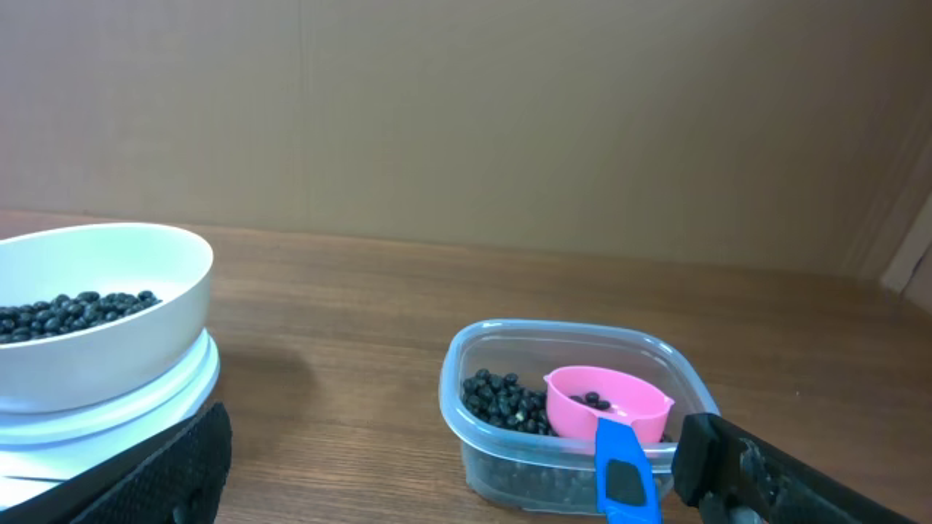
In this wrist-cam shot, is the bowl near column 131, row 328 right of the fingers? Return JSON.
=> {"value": false}
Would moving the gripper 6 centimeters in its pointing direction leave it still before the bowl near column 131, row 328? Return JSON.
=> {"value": true}
